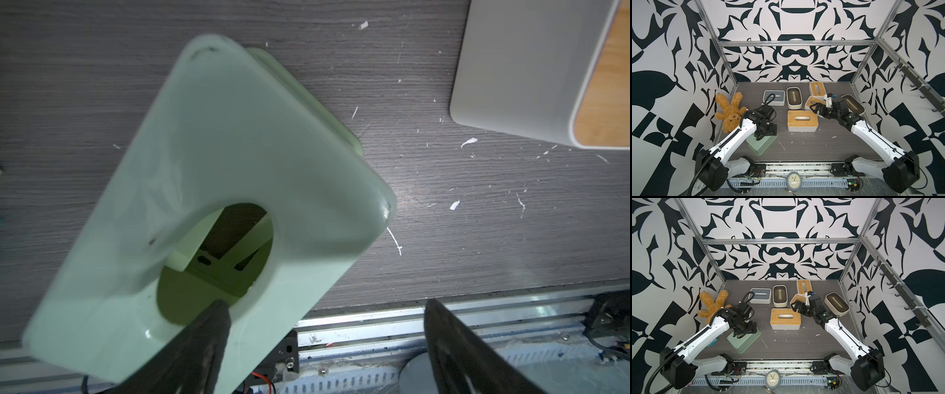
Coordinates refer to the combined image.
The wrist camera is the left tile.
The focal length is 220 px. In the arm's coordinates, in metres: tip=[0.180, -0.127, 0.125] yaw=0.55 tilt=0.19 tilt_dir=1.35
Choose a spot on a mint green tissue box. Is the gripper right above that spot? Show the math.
Mint green tissue box: pixel (238, 153)
Where the gripper would land: (316, 287)
Error right in the image ≈ -0.030 m
Error up in the image ≈ 0.063 m
Image right, in the arm's axes = (cos(yaw), sin(yaw)) = (cos(0.55), sin(0.55)) = (0.853, 0.523)
Image up, in the arm's axes = (-sin(yaw), cos(yaw)) = (-0.523, 0.853)
Move = error right × image right + error up × image up = -0.030 × (0.853, 0.523) + 0.063 × (-0.523, 0.853) = (-0.059, 0.038) m
Goal = tip + move = (0.180, -0.127) + (-0.059, 0.038) = (0.121, -0.089) m
Distance to move = √((-0.059)² + 0.038²) = 0.070 m
Lined up (within 0.02 m)? 0.070 ≥ 0.02, so no
